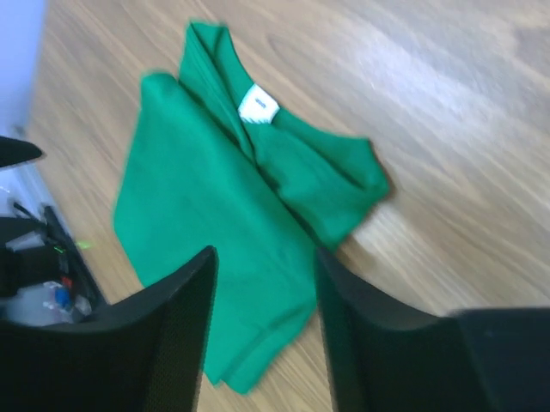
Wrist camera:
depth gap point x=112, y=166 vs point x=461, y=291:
216 millimeters
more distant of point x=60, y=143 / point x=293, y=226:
Point x=60, y=143
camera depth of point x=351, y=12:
205 millimeters
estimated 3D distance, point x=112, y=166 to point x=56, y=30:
216 millimeters
